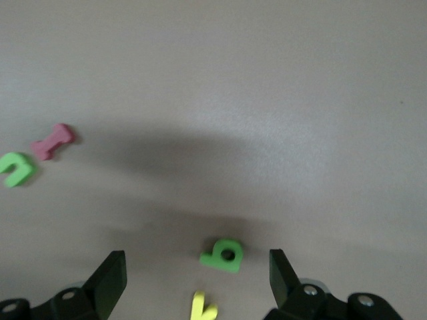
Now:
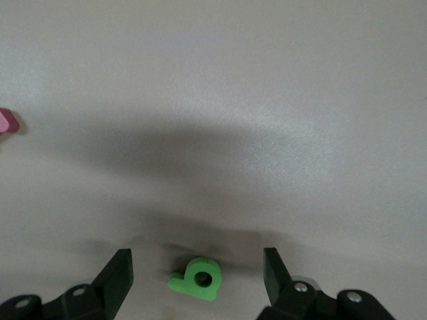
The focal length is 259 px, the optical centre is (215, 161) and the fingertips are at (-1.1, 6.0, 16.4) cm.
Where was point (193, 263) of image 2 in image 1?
[219, 242]
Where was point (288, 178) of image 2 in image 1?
[293, 172]
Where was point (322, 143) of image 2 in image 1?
[319, 142]
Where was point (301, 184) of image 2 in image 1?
[303, 176]
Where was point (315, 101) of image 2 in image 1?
[312, 108]
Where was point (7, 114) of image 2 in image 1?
[67, 128]
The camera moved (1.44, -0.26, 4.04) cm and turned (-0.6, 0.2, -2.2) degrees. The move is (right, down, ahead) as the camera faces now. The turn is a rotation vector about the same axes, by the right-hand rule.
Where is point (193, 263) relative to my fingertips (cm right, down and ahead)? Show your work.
Same point in image 1: (219, 242)
Lens distortion: small
With the camera's turn undone = (219, 242) rotated by (0.6, -0.2, 2.2) degrees = (215, 239)
Parallax in y = 239 - 263 = -24 px
Pixels from centre = 239 - 161 = 78 px
Depth = (focal length * move down - pixels from centre * move ahead) / parallax = (259 * (-0.26) - 78 * 4.04) / (-24) = (-67.34 - 315.12) / (-24) = -382.46 / (-24) = 15.9 cm
Right of the camera = (x - centre x) * depth / focal length = (193 - 215) * 15.9 / 259 = -1.4 cm
Down from the camera = (y - centre y) * depth / focal length = (263 - 161) * 15.9 / 259 = 6.3 cm
Offset = (right, down, depth) - fingertips = (-1.4, 6.3, 15.9) - (-1.1, 6.0, 16.4) = (-0.3, 0.3, -0.5) cm
If I closed now, would that point be between the fingertips? yes
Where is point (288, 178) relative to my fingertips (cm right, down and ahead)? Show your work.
Same point in image 1: (293, 172)
Lens distortion: small
With the camera's turn undone = (293, 172) rotated by (0.6, -0.2, 2.2) degrees = (292, 172)
Parallax in y = 172 - 178 = -6 px, too small to triangulate
Depth by eye ≈ 16.6 cm
Right of the camera = (x - centre x) * depth / focal length = (288 - 215) * 16.6 / 259 = 4.7 cm
Down from the camera = (y - centre y) * depth / focal length = (178 - 161) * 16.6 / 259 = 1.1 cm
Offset = (right, down, depth) - fingertips = (4.7, 1.1, 16.6) - (-1.1, 6.0, 16.4) = (5.8, -4.9, 0.2) cm
If I closed now, would that point be between the fingertips? no
